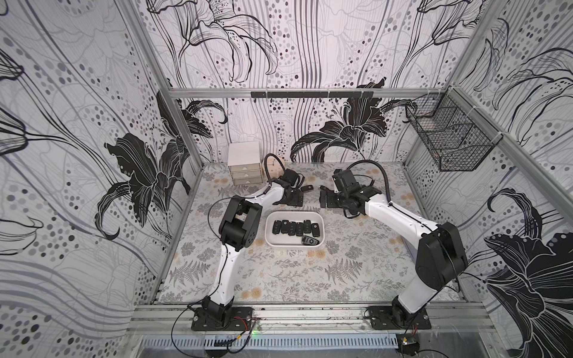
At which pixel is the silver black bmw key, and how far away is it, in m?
(306, 239), 0.926 m
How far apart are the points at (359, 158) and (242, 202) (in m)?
0.84
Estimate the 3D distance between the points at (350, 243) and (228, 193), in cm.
63.6
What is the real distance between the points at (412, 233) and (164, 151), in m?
0.97
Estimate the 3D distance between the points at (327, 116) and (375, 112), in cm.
23.1
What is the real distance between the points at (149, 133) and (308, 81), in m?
0.67
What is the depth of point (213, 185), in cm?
114.3
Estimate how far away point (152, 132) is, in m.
0.86
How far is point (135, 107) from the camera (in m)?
0.76
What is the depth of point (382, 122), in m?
1.08
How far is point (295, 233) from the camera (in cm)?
95.5
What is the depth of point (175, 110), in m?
0.98
